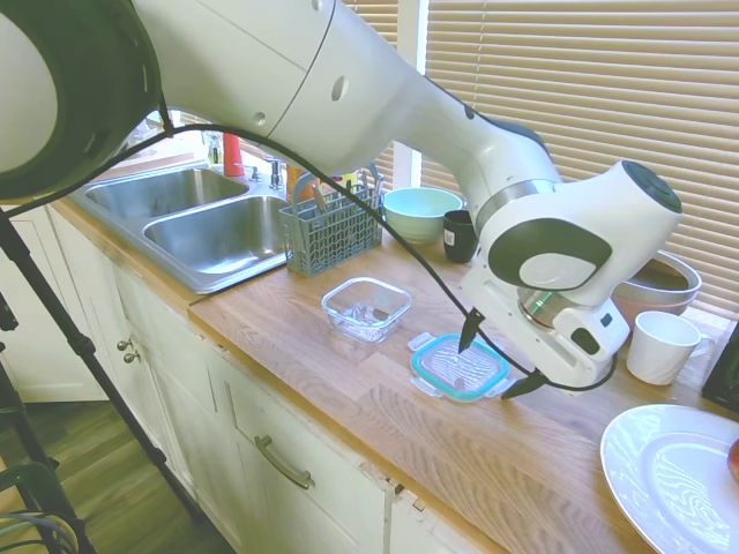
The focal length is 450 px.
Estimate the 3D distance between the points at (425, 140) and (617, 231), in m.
0.19
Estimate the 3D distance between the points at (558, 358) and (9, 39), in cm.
53.0
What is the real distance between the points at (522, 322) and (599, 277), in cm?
12.8
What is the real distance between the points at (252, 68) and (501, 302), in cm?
41.1
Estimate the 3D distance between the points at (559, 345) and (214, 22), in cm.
46.2
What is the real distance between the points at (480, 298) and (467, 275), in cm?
3.4
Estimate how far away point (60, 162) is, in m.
0.19
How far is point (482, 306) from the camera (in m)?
0.58
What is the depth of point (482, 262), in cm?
55.5
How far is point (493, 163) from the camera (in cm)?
43.1
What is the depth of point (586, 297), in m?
0.45
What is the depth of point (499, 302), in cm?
55.6
